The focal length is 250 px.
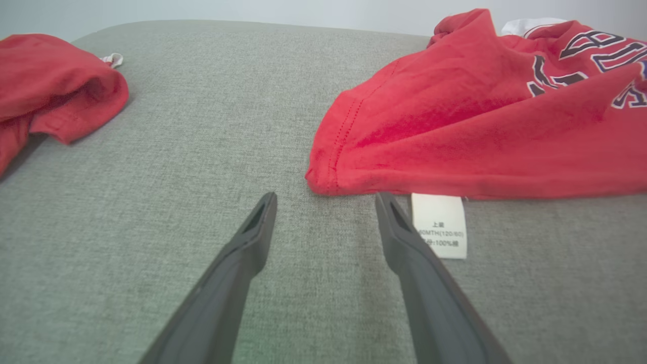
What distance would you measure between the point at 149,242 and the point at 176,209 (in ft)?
0.066

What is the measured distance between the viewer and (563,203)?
141 mm

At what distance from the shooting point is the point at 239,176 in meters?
0.140

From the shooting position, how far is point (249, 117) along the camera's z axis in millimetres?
170

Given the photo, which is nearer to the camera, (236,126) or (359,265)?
(359,265)

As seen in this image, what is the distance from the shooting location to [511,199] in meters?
0.141

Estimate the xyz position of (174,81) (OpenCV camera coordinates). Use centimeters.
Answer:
(-12.3, -9.2, 19.5)

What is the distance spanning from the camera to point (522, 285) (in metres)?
0.116

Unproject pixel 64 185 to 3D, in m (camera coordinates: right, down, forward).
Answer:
(-0.149, -0.004, 0.132)

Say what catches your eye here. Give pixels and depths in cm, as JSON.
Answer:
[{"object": "small white care label", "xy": [438, 225], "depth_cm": 12.8}]

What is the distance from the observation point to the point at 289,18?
18.64 inches

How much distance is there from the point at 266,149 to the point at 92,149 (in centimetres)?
11.0

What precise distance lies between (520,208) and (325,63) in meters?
0.194

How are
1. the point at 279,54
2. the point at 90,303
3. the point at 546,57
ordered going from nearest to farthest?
1. the point at 90,303
2. the point at 279,54
3. the point at 546,57

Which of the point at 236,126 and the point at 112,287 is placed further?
the point at 236,126

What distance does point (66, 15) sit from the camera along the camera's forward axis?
444 millimetres

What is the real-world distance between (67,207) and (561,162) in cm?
29.1

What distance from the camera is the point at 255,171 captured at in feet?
0.469
